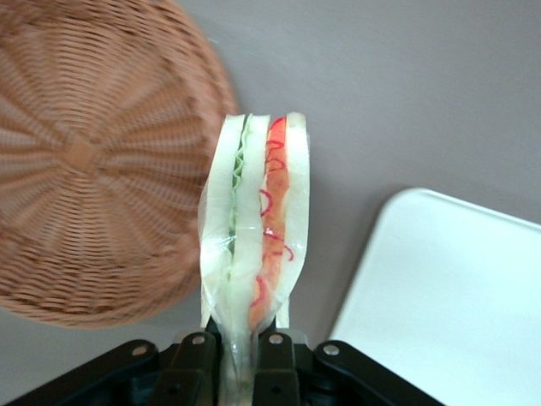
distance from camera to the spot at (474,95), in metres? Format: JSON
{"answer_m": 0.282}

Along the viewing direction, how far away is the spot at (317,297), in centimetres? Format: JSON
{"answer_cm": 33.0}

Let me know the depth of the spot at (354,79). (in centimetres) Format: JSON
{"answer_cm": 28.3}

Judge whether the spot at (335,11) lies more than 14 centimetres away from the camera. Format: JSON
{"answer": true}

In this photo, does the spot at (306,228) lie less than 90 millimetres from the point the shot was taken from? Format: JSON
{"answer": false}

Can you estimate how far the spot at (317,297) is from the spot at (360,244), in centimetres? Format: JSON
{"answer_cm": 6.9}

